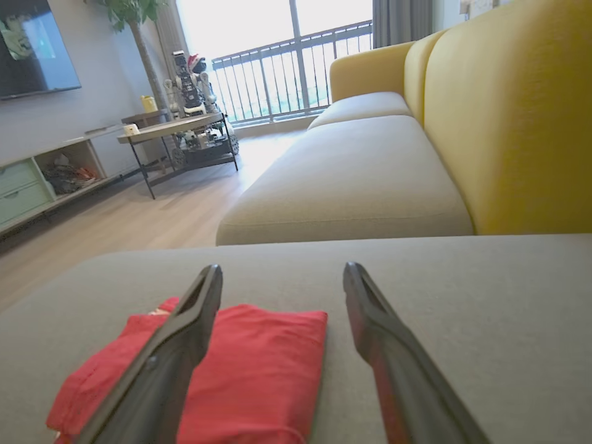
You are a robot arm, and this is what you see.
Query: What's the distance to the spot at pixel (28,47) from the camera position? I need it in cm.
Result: About 211.1 centimetres.
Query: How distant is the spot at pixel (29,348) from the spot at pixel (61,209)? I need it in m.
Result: I'd say 2.573 metres.
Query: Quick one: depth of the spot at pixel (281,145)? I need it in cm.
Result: 297.6 centimetres, roughly.
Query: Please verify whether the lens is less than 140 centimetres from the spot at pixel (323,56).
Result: No.
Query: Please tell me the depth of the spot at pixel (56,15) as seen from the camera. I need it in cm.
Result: It's 236.2 centimetres away.
